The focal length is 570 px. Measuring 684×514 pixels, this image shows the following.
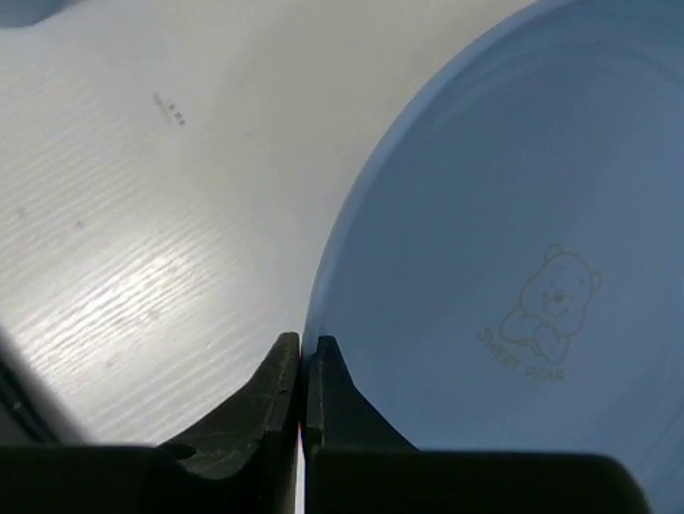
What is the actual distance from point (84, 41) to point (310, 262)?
4.72 inches

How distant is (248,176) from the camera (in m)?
0.222

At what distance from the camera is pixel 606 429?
19.6cm

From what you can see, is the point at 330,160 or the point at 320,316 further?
the point at 330,160

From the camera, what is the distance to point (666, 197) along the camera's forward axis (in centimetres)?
18.2

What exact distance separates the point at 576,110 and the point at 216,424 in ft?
0.436

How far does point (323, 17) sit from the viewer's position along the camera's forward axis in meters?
0.217

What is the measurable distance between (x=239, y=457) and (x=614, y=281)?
0.153 meters

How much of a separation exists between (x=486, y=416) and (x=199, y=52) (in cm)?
16.7

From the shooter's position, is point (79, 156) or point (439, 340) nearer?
point (439, 340)

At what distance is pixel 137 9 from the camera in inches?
8.36

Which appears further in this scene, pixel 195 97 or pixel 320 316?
pixel 195 97

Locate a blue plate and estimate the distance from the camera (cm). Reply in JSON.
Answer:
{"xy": [549, 267], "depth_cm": 17.6}

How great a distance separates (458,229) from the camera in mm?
162

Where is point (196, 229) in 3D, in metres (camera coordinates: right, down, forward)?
(-0.058, -0.011, 0.223)

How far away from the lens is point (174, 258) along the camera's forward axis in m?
0.224

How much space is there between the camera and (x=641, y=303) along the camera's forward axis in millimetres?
190

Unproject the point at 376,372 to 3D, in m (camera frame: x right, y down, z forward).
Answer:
(0.010, 0.033, 0.162)
